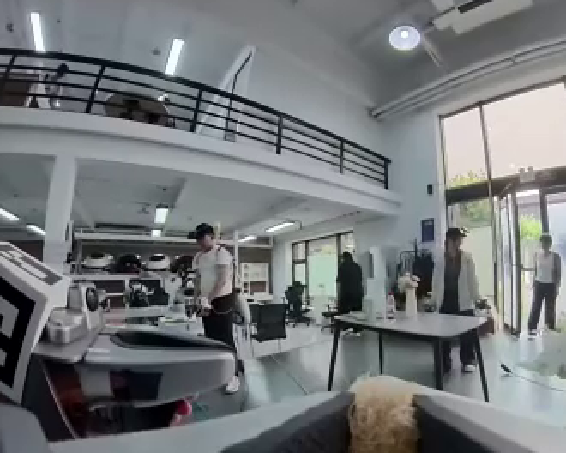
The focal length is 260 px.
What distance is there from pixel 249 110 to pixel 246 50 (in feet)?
4.30

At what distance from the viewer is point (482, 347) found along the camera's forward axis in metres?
2.51

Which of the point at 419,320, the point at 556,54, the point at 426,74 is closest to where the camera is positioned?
the point at 419,320

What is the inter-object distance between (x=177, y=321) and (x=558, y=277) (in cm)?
575.4

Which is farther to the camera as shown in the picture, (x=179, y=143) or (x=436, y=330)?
(x=179, y=143)

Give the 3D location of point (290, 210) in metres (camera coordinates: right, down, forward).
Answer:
(0.145, -0.326, 5.356)

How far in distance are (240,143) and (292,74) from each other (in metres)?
1.72

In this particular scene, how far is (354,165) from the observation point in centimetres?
488.9

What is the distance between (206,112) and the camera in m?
3.74

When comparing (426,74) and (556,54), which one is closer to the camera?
(556,54)

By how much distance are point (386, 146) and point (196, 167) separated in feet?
12.96

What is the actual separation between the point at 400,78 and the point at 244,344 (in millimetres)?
6079

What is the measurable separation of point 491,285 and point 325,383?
3.21 m

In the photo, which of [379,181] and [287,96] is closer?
[287,96]

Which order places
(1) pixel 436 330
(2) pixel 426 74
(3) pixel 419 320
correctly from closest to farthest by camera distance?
(1) pixel 436 330 < (3) pixel 419 320 < (2) pixel 426 74

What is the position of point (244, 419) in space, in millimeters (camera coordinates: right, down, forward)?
(-17, 61, 75)

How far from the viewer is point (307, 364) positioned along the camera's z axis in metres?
3.15

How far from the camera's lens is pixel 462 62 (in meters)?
3.69

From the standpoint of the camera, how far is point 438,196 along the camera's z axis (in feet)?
13.68

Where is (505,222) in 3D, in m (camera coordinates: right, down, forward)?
(3.560, -0.201, 3.217)

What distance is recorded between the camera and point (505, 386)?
146.3 cm

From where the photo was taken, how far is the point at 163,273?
138.05 inches

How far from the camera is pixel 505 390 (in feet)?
4.63
